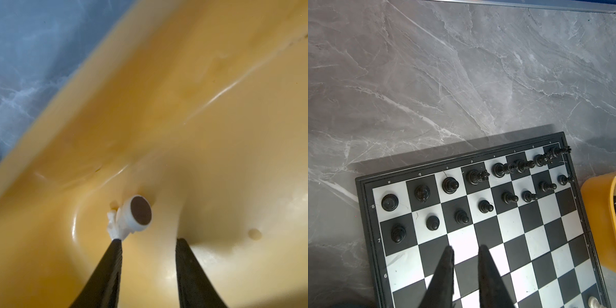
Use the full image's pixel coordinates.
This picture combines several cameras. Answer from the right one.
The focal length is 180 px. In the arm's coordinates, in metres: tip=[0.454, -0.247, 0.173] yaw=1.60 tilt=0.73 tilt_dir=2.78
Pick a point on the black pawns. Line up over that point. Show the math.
Black pawns: at (460, 217)
Where the gripper would land: (431, 223)
Error right in the picture ≈ 0.036 m
Error up in the picture ≈ 0.004 m
Picture right, in the arm's axes = (cos(yaw), sin(yaw)) = (cos(1.60), sin(1.60)) = (-0.029, 1.000)
Picture up, in the arm's axes = (-sin(yaw), cos(yaw)) = (-1.000, -0.029)
Move = error right * picture right + error up * picture up = 0.036 * (-0.029, 1.000) + 0.004 * (-1.000, -0.029) = (-0.005, 0.036) m
Goal = tip + move = (0.454, -0.247) + (-0.005, 0.036) = (0.449, -0.211) m
Distance to move = sqrt((-0.005)^2 + 0.036^2) = 0.036 m
Lined up before moving (within 0.02 m)? 0.036 >= 0.02, so no
